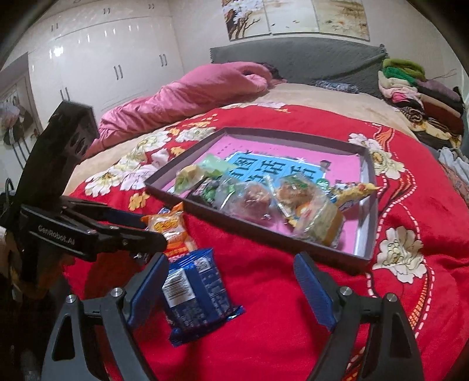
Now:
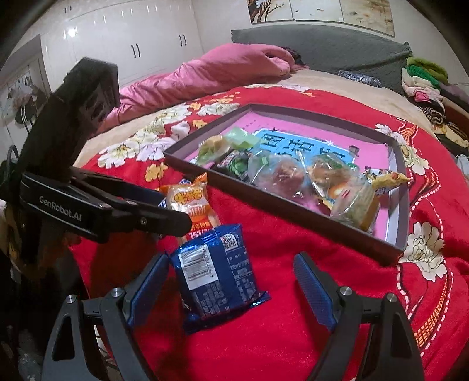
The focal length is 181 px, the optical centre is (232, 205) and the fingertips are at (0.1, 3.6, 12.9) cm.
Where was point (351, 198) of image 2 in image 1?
[313, 217]
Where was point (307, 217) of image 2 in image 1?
[273, 238]
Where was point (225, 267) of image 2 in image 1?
[201, 286]
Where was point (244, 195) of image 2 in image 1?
[216, 221]
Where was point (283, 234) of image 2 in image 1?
[252, 254]
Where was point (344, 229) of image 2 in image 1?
[307, 246]
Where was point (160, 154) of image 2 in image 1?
[141, 183]
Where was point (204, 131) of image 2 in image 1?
[181, 159]
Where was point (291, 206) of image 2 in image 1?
[257, 229]
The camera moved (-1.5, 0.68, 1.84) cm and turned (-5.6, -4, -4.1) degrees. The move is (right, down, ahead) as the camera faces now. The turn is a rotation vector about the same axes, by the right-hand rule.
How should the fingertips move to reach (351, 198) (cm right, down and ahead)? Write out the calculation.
Match in image 1: (313, 217)
Lens distortion: too large to triangulate
Estimated depth ≈ 11.4 cm
Right of the camera ≈ 9.0 cm
Down from the camera ≈ -0.5 cm
From the fingertips = (right, down, depth) − fingertips = (9.0, -0.5, 11.4) − (0.1, 3.6, 12.9) = (8.9, -4.1, -1.5) cm
Would the fingertips close on that exact spot? no
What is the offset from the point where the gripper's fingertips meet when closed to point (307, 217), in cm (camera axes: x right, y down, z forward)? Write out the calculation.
Match in image 1: (273, 238)
Lens distortion: too large to triangulate
Estimated depth ≈ 13.3 cm
Right of the camera ≈ 5.9 cm
Down from the camera ≈ 1.0 cm
From the fingertips = (right, down, depth) − fingertips = (5.9, 1.0, 13.3) − (0.1, 3.6, 12.9) = (5.8, -2.6, 0.4) cm
Would the fingertips close on that exact spot? no
